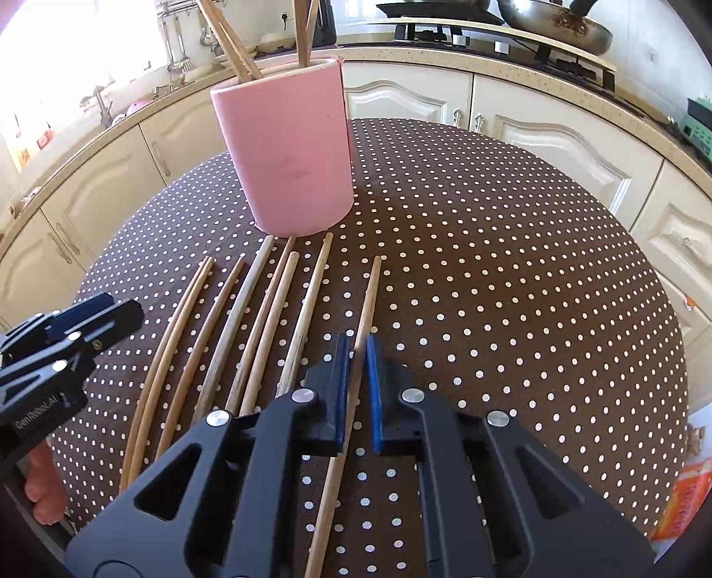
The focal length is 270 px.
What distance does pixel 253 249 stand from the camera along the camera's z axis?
18.6cm

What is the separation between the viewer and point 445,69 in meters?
0.416

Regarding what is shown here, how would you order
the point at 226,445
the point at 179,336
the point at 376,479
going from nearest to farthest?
the point at 226,445
the point at 376,479
the point at 179,336

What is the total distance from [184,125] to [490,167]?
94.2 cm

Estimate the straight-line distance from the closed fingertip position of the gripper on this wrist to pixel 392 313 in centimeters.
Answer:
2.8

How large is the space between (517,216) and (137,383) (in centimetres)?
29.5

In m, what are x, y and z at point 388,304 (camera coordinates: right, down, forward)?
(0.017, 0.017, 0.149)

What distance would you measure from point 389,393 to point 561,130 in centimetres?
54.1

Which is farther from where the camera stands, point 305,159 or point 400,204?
point 400,204

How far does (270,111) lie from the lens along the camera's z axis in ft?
0.394

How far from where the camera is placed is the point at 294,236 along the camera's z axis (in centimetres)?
18.5

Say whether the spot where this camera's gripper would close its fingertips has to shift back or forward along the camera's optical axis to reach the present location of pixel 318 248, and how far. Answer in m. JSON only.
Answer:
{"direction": "forward", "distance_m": 0.051}

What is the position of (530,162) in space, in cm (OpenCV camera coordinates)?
(19.1, -12.3, 24.3)

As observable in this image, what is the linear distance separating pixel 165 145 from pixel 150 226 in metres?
0.721

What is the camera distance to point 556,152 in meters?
0.385

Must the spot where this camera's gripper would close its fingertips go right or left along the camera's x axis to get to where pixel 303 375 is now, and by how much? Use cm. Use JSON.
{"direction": "left", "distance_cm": 2.8}

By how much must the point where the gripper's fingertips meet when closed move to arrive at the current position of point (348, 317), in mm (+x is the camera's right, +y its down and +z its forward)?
(-6, -13, 16)

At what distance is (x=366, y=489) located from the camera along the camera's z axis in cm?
8.9

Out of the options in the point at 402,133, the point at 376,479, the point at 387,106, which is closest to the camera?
the point at 376,479

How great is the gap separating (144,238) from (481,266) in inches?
11.76

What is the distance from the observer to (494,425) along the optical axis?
6.3 centimetres

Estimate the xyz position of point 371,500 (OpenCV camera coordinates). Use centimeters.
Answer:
(0.5, 9.5, 8.6)

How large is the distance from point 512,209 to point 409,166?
103 mm

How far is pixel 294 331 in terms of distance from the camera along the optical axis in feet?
0.466

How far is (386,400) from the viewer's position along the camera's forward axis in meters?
0.080

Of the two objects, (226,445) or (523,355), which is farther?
(523,355)
